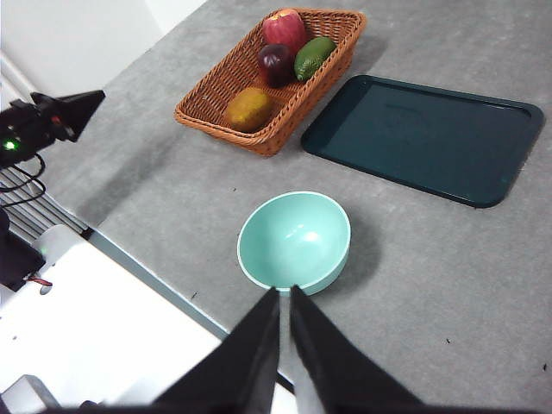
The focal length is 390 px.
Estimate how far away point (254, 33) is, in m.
0.657
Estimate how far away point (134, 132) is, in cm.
69.7
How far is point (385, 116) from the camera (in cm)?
53.5
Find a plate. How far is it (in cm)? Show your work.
Location: (423, 139)
Endpoints: (328, 102), (525, 162)
Apparent size = √((525 - 328)² + (162 - 102)²) = 206 px
Real size ≈ 27.3 cm
Distance from the camera = focal length · real size / apparent size = 390 · 27.3 / 206 = 51.7 cm
